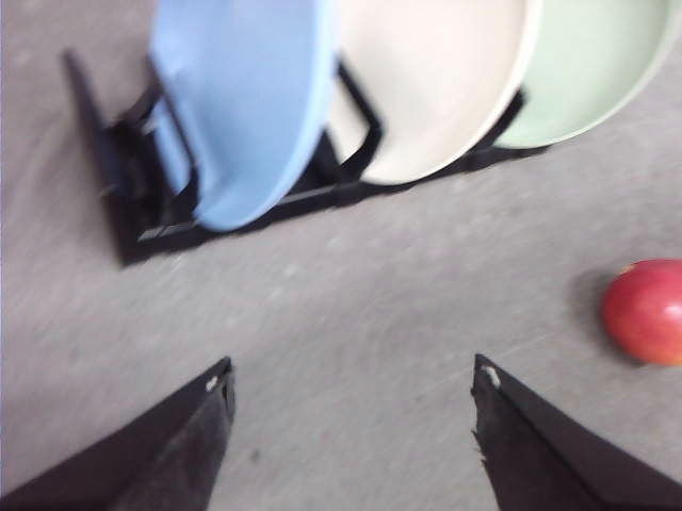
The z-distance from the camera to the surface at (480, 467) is 31 centimeters.
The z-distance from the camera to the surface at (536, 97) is 45 centimeters.
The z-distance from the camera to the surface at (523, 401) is 10 centimeters.
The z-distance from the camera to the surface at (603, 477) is 8 centimeters.
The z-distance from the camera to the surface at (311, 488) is 29 centimeters.
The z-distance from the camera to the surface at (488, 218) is 43 centimeters.
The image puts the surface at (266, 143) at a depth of 30 centimeters.
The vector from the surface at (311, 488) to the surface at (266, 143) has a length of 21 centimeters.
